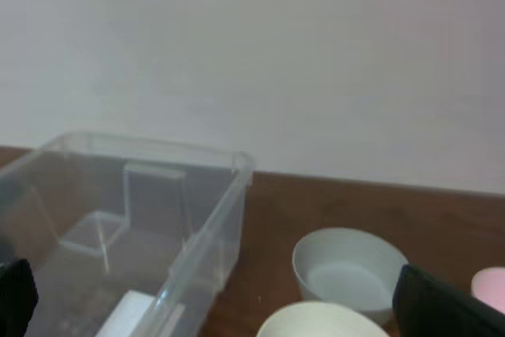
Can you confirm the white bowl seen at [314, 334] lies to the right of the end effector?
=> yes
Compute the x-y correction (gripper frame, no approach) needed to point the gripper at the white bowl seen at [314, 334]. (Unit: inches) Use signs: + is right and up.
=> 3.7, -8.6
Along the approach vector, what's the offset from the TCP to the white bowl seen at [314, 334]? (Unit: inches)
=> 6.7
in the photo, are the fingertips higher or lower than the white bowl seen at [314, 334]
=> higher
